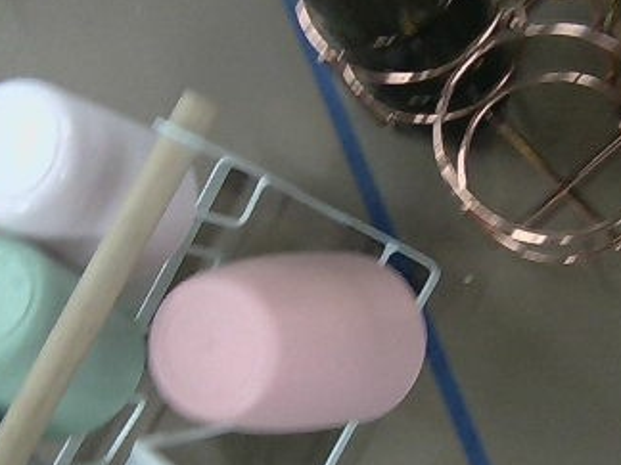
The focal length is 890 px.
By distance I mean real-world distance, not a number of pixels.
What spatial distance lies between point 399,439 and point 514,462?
56mm

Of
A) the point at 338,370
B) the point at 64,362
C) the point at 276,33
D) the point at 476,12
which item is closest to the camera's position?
the point at 64,362

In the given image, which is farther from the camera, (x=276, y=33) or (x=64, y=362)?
(x=276, y=33)

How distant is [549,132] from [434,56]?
91mm

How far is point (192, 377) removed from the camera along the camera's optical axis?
29.9cm

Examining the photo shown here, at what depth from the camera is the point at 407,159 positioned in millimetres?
435

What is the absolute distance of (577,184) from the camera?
41.2 centimetres

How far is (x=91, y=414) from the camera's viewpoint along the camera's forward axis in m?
0.349

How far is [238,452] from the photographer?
0.444 m

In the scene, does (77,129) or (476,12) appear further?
(476,12)

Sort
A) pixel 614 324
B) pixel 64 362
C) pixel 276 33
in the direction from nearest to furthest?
pixel 64 362, pixel 614 324, pixel 276 33

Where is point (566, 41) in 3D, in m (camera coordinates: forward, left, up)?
(0.420, -0.122, 0.092)

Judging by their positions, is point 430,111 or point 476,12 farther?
point 430,111

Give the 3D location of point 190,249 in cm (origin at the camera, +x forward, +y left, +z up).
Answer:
(44.9, 5.8, -0.9)

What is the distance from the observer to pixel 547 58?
0.422m

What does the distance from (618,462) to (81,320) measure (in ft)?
0.838

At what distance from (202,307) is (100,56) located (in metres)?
0.227

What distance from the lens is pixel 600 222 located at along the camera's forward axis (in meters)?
0.407

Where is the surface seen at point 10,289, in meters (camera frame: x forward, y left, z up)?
(0.312, 0.100, -0.020)

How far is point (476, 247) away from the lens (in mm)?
422

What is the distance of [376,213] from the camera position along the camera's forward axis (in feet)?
1.431

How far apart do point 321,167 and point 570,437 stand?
0.177 meters
